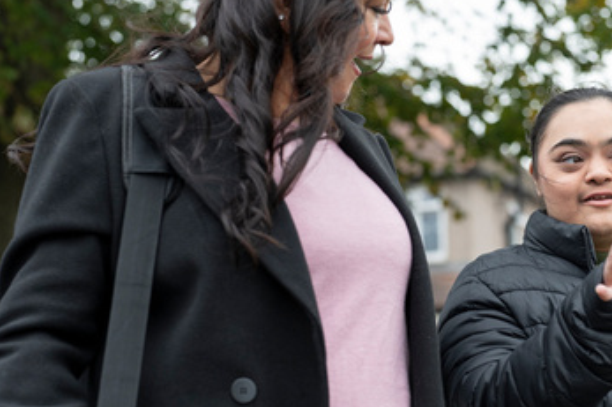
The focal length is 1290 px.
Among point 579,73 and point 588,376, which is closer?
point 588,376

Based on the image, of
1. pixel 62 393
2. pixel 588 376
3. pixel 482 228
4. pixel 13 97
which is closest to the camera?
pixel 62 393

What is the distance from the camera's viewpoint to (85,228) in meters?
1.85

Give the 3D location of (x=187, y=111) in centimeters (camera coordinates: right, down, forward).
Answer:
(-17, -14, 194)

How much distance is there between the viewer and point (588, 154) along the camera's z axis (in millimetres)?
2807

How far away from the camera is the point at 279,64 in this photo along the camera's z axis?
2065 millimetres

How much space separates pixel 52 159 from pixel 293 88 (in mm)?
394

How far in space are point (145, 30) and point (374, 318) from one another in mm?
679

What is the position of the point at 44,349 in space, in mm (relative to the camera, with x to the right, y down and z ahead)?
(-353, 200, 1778)

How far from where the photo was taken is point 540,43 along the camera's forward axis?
1028cm

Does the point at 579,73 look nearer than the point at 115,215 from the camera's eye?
No

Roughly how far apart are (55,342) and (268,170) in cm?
40

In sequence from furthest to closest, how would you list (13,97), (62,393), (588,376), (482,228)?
(482,228) → (13,97) → (588,376) → (62,393)

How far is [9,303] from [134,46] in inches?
22.2

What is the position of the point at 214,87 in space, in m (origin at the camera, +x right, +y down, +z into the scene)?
(-0.14, -0.18, 2.06)

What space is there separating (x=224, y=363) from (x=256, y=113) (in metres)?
0.38

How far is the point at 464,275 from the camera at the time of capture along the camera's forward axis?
9.11 feet

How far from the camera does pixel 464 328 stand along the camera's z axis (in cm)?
265

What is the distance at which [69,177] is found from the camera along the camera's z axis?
1.89 m

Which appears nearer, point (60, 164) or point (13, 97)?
point (60, 164)

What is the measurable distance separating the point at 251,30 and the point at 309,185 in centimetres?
26

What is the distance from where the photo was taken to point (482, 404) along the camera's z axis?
246 centimetres

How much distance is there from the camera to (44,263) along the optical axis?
1.84 metres
